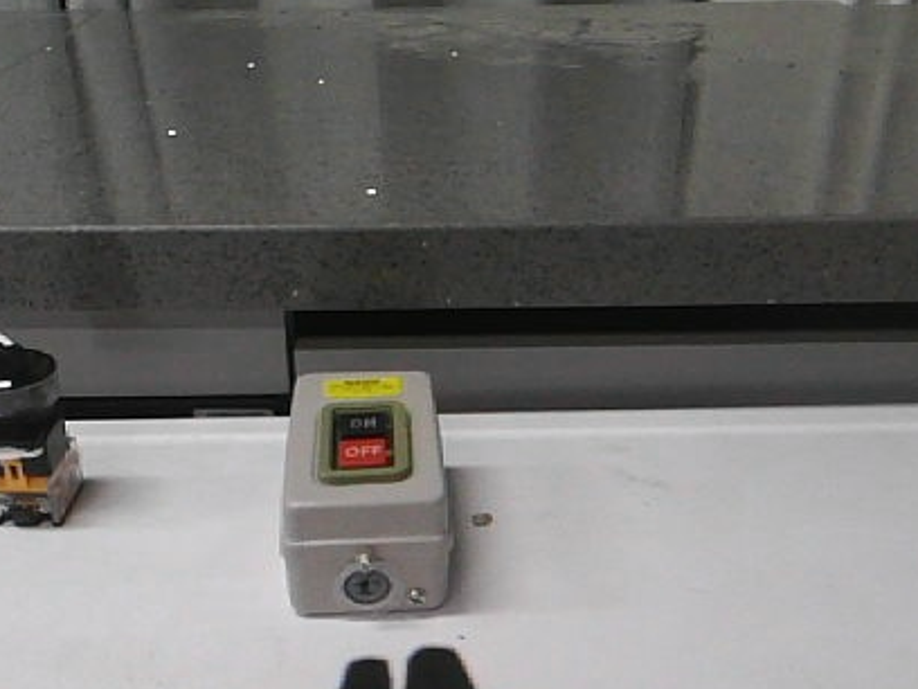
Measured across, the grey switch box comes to 6 centimeters.
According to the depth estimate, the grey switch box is 38 centimeters from the camera.
